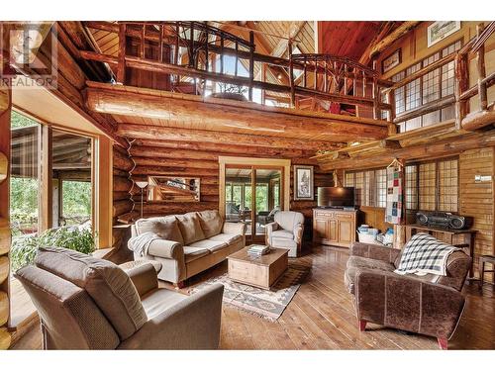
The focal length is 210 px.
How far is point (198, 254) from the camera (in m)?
3.248
